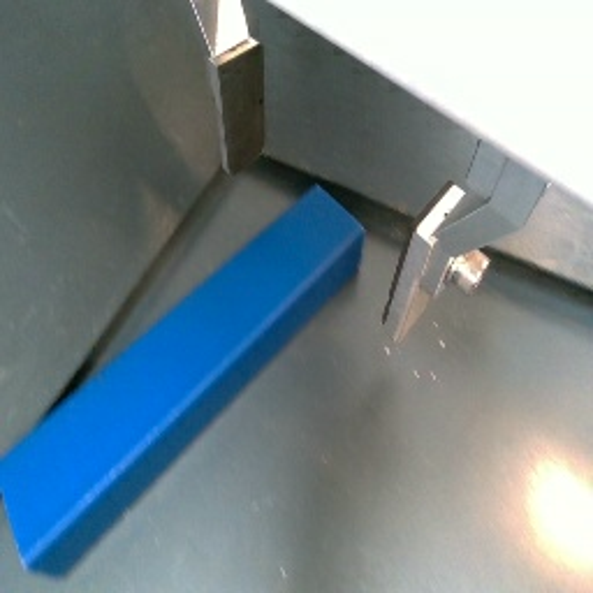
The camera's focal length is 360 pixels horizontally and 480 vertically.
1. In this image, which is closer: point <225, 371> or point <93, 167>?
point <225, 371>
2. From the camera, how far is point <362, 288> (cm)?
17.2
3. How far is point <513, 506> from me, looking through this camera (cm)?
12.8
4. Please tell me the depth of point <550, 473> as seen from the camera. I need it in cm.
13.3
5. distance point <35, 524> and point <225, 371>
I need it in cm.
6.7
6. how far is it point <362, 288> to point <550, 473>
I need it in cm.
9.0
